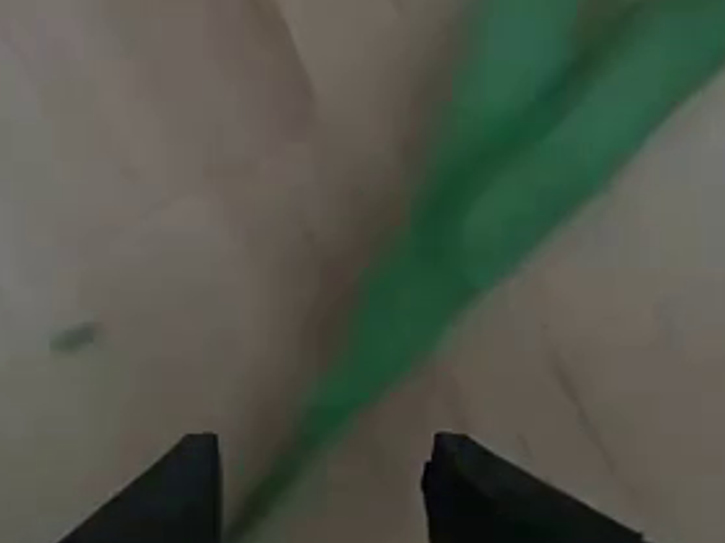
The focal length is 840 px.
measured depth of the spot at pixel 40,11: 4.3 inches
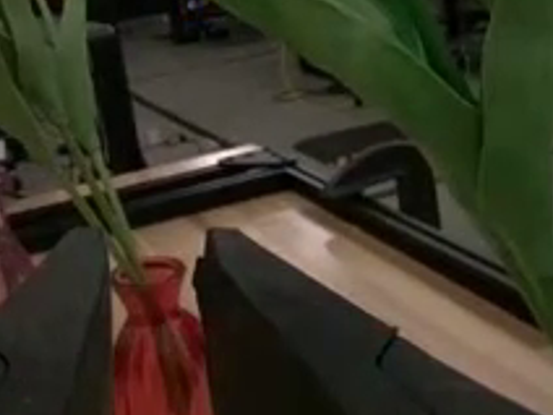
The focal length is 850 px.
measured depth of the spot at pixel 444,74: 8.0 inches
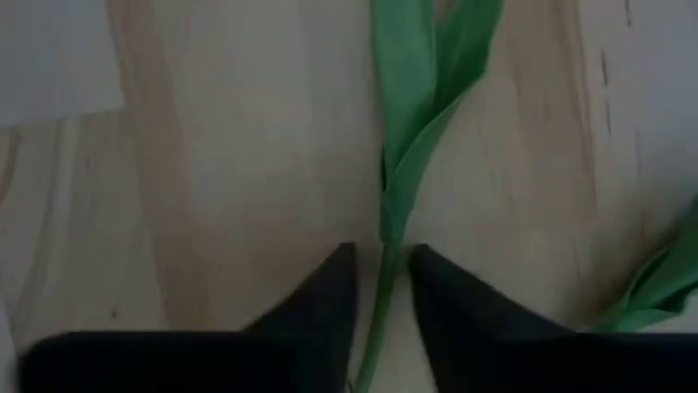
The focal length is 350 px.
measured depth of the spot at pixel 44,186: 3.8 inches
